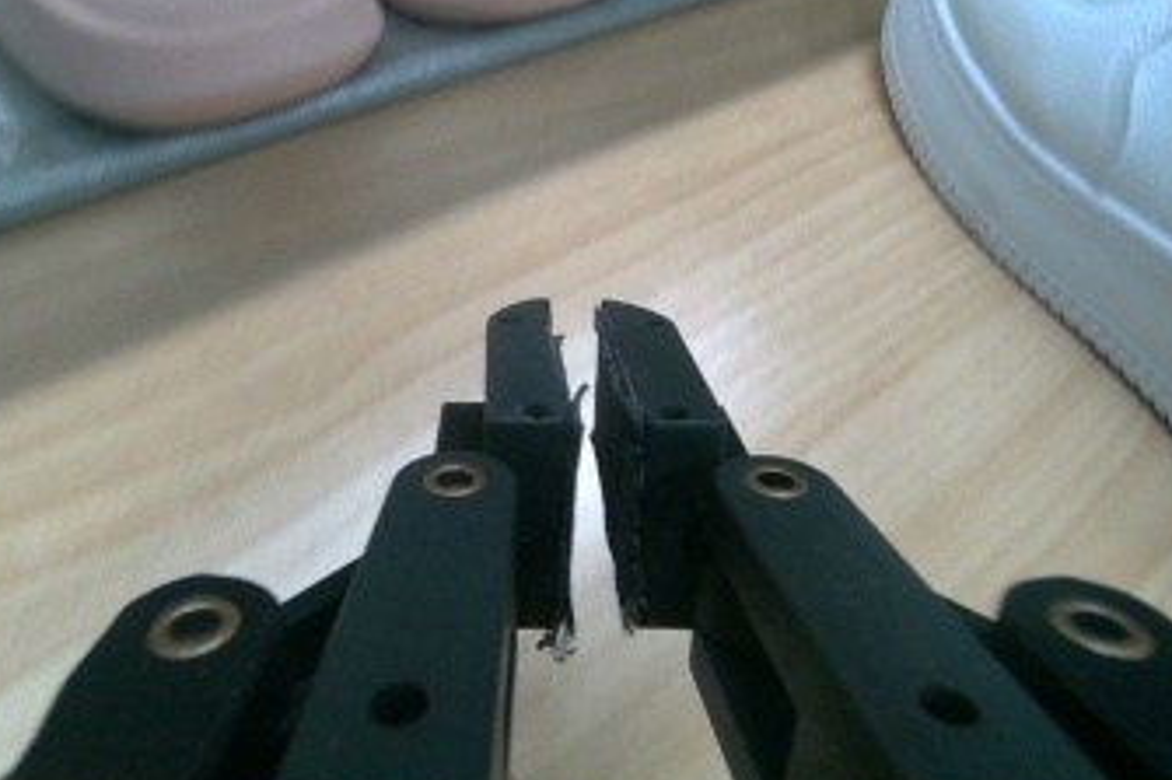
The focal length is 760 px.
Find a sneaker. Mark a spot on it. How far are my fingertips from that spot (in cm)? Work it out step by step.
Where the fingertips would meet: at (558, 345), depth ≈ 10.8 cm
Sneaker: at (166, 40), depth ≈ 16.8 cm
Ahead = object depth − fingertip depth = 16.8 − 10.8 = 6.0 cm
Right of the fingertips ≈ -8.5 cm
Down from the fingertips ≈ -7.1 cm
Total distance = √(ahead² + right² + down²) = √(6.0² + (-8.5)² + (-7.1)²) = 12.6 cm
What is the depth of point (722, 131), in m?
0.234
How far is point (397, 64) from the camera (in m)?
0.215
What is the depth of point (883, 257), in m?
0.214
